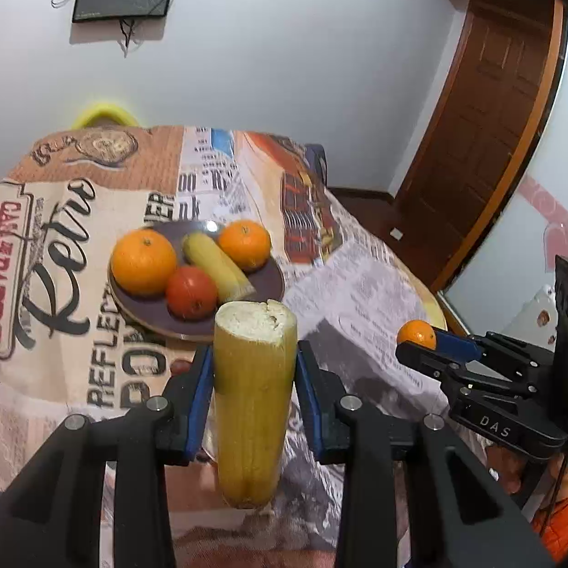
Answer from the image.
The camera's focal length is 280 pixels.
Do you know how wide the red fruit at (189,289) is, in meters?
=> 0.047 m
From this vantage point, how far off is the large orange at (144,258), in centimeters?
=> 24.4 cm
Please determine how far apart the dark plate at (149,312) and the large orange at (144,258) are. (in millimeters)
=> 51 mm
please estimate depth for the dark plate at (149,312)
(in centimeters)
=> 25.1 cm
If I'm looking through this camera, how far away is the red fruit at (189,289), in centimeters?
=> 24.1 cm
